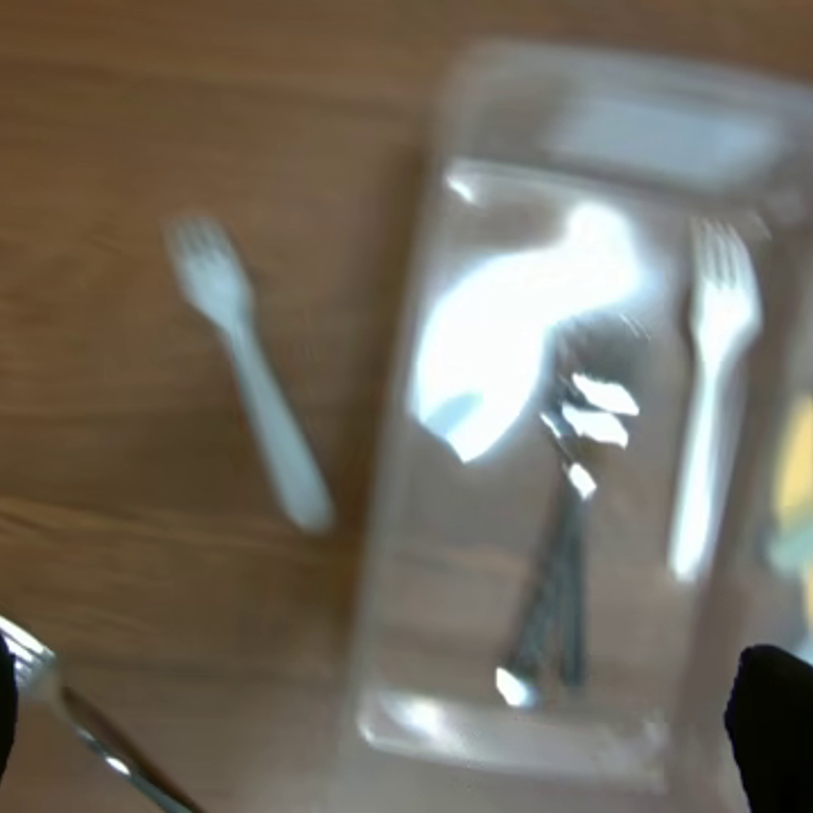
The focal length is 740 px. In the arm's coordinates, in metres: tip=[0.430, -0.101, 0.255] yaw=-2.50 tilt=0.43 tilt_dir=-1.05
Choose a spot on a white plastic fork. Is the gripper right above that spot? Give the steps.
White plastic fork: pixel (202, 251)
Going straight down, the gripper lands at: (346, 463)
Gap right in the picture ≈ -0.071 m
Gap up in the picture ≈ 0.103 m
Picture right, in the arm's axes = (cos(yaw), sin(yaw)) = (cos(-2.50), sin(-2.50)) = (-0.801, -0.598)
Picture up, in the arm's axes = (-sin(yaw), cos(yaw)) = (0.598, -0.801)
Move = gap right · picture right + gap up · picture up = -0.071 · (-0.801, -0.598) + 0.103 · (0.598, -0.801) = (0.118, -0.040) m
Goal = tip + move = (0.430, -0.101) + (0.118, -0.040) = (0.548, -0.141) m
Length of the move = √(0.118² + (-0.040)²) = 0.125 m
Lined up (within 0.02 m)? 0.125 ≥ 0.02, so no
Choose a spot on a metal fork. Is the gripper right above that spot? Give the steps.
Metal fork: pixel (37, 662)
Going straight down, the gripper lands at: (346, 463)
Gap right in the picture ≈ -0.152 m
Gap up in the picture ≈ -0.098 m
Picture right, in the arm's axes = (cos(yaw), sin(yaw)) = (cos(-2.50), sin(-2.50)) = (-0.801, -0.598)
Picture up, in the arm's axes = (-sin(yaw), cos(yaw)) = (0.598, -0.801)
Move = gap right · picture right + gap up · picture up = -0.152 · (-0.801, -0.598) + (-0.098) · (0.598, -0.801) = (0.063, 0.169) m
Goal = tip + move = (0.430, -0.101) + (0.063, 0.169) = (0.493, 0.068) m
Length of the move = √(0.063² + 0.169²) = 0.180 m
Lined up (within 0.02 m)? 0.180 ≥ 0.02, so no
